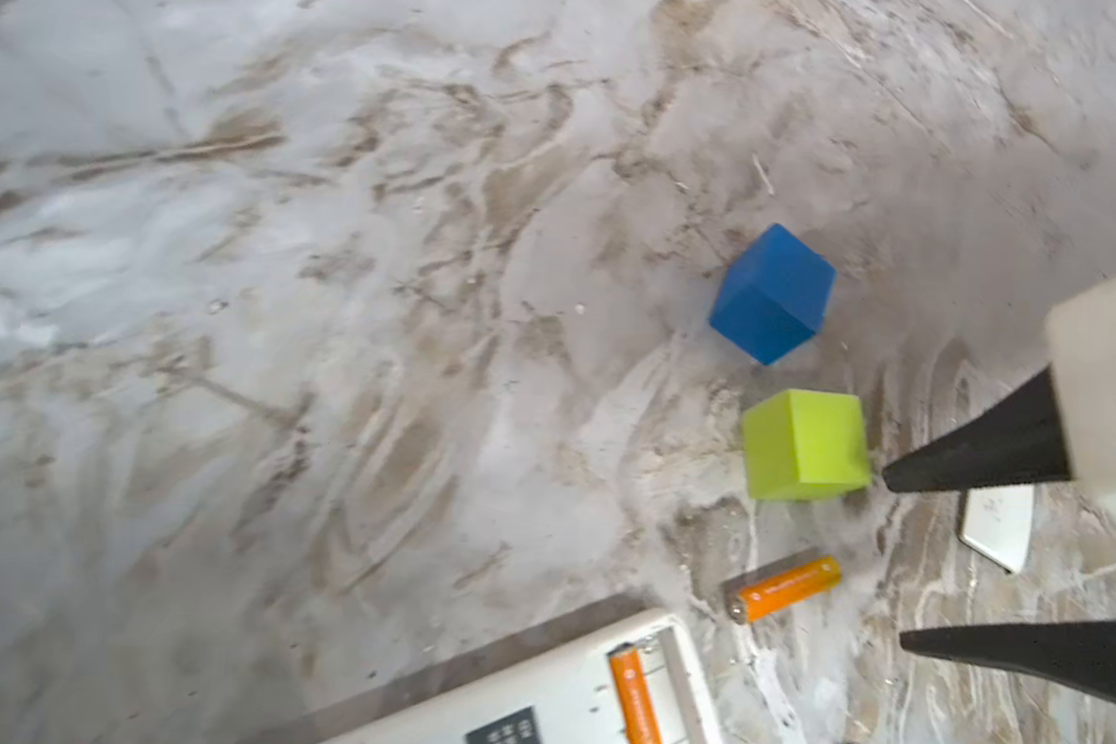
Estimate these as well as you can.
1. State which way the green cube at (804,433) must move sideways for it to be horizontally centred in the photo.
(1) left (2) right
(1) left
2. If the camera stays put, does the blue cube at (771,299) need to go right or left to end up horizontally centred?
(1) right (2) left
(2) left
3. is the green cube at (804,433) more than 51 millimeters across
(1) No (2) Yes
(1) No
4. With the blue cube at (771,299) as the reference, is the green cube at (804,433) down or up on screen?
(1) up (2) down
(2) down
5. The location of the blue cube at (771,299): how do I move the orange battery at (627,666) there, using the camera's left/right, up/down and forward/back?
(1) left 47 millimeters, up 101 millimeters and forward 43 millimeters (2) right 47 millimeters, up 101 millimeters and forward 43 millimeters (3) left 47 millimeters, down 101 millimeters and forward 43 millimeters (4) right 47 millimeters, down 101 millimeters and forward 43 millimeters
(2) right 47 millimeters, up 101 millimeters and forward 43 millimeters
